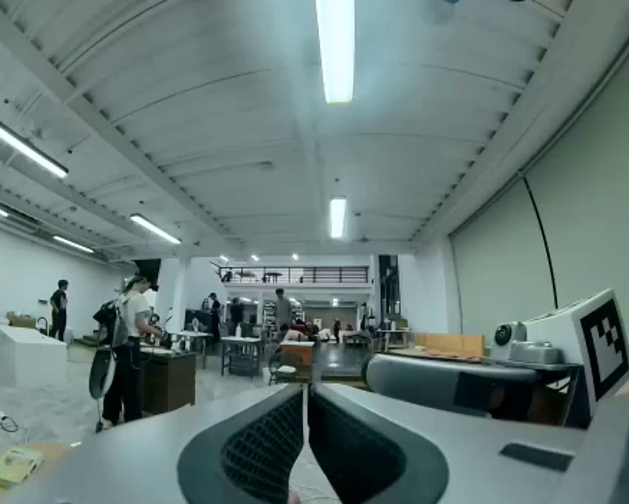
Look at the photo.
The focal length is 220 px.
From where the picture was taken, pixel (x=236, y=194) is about 3.23 m away.
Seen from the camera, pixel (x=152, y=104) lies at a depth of 1.60 m.
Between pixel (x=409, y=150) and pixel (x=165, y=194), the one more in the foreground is pixel (x=409, y=150).
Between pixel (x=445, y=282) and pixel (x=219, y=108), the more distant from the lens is pixel (x=445, y=282).
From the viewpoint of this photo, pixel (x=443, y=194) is 3.12 m away.
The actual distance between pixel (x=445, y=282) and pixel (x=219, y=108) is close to 4.03 m.
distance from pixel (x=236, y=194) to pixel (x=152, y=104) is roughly 1.75 m
